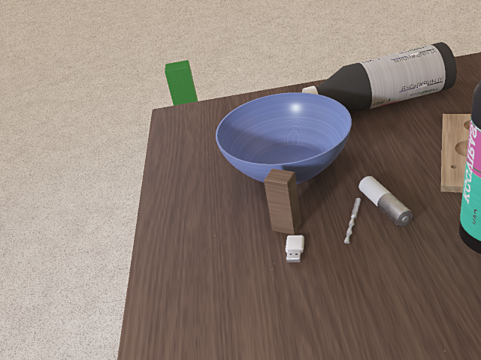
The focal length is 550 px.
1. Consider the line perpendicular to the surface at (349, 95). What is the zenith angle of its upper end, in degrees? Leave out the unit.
78
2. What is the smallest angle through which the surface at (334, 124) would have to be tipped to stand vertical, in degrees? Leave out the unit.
31
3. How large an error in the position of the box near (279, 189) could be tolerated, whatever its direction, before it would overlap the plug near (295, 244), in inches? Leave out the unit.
0.3
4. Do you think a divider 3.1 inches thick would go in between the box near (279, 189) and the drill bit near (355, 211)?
Nope.
